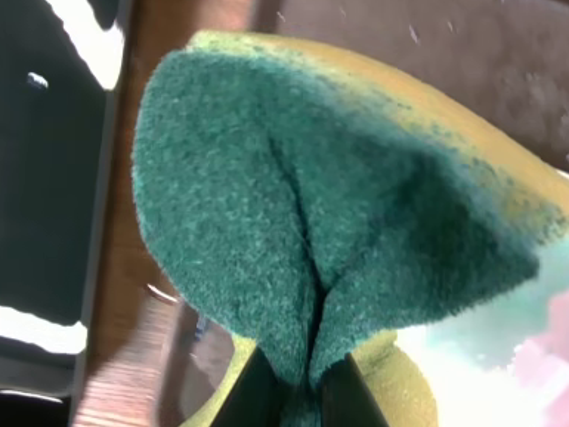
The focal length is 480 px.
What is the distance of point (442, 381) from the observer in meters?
0.25

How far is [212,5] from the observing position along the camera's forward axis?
21.4 centimetres

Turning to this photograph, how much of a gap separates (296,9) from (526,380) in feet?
0.74

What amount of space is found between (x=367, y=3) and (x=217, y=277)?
0.553 feet

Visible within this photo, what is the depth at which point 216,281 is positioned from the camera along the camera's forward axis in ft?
0.29

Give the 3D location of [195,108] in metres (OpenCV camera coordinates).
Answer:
(-0.017, -0.020, 0.094)

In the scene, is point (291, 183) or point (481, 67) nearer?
point (291, 183)

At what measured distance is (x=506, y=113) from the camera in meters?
0.22

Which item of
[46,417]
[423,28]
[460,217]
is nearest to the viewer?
[460,217]

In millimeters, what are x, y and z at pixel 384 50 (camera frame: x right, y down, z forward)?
(46, -74, 215)

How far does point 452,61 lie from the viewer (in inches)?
8.47

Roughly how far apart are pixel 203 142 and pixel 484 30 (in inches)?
6.88

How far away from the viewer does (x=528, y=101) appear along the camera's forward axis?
0.22m

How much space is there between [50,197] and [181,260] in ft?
0.56

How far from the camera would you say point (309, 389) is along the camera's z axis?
0.261 ft

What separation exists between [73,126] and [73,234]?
53mm

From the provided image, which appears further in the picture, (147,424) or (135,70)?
(147,424)

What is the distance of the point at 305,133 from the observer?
0.09m

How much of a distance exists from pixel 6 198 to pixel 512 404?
0.28 meters

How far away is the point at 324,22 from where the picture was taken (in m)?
0.21

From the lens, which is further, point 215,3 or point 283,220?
point 215,3

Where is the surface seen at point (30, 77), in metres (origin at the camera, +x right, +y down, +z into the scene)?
(-0.116, -0.062, 0.221)

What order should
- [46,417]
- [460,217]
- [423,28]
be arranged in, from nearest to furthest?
[460,217]
[423,28]
[46,417]
